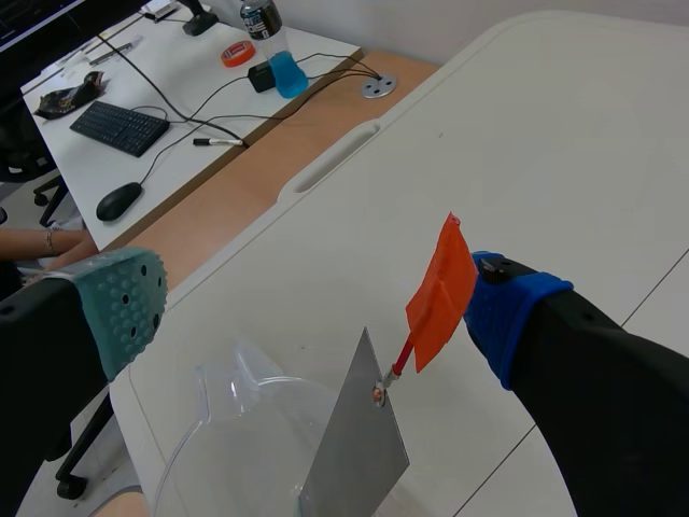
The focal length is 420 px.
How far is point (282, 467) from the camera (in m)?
0.25
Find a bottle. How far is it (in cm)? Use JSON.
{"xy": [262, 18], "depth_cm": 77.2}
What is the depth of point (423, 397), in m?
0.25
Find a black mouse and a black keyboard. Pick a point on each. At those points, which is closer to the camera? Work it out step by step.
Black mouse: at (113, 205), depth ~ 83.5 cm
Black keyboard: at (130, 131), depth ~ 101.4 cm
Compare the depths: 83.5 < 101.4
Closer: black mouse
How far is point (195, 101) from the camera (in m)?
1.03
